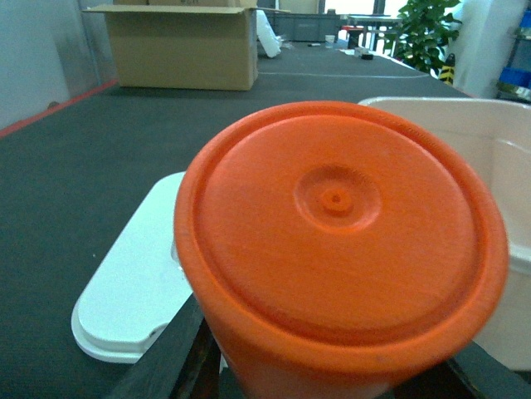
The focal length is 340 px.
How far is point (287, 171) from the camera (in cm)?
6.1
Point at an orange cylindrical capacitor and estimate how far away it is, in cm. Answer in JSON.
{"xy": [340, 241], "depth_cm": 5.9}
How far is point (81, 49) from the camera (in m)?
1.114
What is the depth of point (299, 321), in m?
0.057
